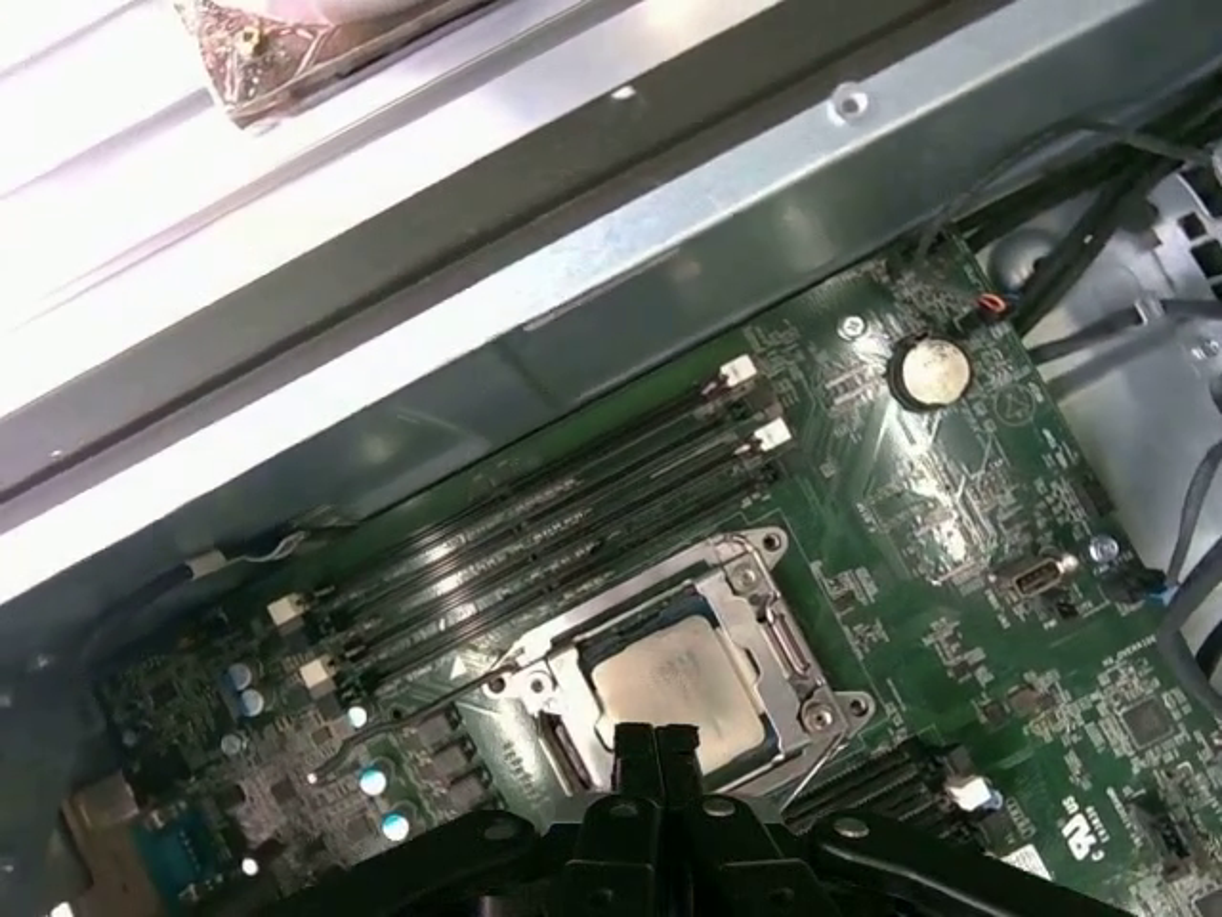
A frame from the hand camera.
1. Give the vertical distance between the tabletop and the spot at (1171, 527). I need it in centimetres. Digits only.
0.0
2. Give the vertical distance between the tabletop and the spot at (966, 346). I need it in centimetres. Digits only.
1.6
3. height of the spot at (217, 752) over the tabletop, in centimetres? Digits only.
1.7
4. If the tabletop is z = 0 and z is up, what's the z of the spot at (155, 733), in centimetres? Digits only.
1.9
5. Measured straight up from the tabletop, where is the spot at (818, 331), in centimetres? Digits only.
1.7
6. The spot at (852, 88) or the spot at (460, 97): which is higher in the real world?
spot at (852, 88)
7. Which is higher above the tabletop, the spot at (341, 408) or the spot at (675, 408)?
spot at (341, 408)
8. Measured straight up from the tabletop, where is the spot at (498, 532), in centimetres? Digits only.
2.0
